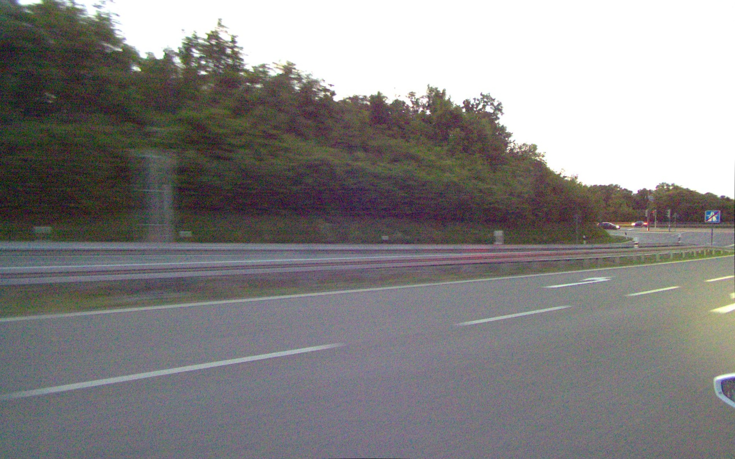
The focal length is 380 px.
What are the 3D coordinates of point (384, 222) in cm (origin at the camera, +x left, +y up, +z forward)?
(-104, 70, 2782)

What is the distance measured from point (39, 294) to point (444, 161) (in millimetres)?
34103

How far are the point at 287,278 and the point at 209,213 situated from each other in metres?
13.4

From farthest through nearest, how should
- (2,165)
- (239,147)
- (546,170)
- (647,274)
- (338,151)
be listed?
(546,170) > (338,151) > (239,147) > (2,165) > (647,274)

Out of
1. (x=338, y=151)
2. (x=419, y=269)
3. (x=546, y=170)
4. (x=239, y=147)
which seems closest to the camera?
(x=419, y=269)

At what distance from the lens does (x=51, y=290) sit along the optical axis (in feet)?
26.3

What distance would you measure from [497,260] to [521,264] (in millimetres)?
3234

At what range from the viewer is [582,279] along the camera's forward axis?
497 inches

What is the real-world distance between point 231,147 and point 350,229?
9.08 m

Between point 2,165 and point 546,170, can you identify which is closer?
point 2,165

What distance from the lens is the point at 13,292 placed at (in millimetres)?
7735

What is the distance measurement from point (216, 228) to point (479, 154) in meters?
30.4

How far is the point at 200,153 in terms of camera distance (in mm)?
23421

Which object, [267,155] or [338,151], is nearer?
[267,155]

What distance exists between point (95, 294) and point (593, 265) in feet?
65.0

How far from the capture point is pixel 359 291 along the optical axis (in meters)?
9.46

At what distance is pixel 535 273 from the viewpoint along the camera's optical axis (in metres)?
14.2

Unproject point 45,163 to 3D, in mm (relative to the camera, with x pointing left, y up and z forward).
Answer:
(15429, 3161, 17904)

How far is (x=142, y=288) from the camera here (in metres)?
9.20

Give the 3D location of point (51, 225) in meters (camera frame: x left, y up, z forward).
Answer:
(15.10, 0.32, 17.82)

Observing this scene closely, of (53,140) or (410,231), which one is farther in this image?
(410,231)

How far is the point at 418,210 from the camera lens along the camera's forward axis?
3010 cm

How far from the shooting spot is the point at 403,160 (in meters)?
33.3
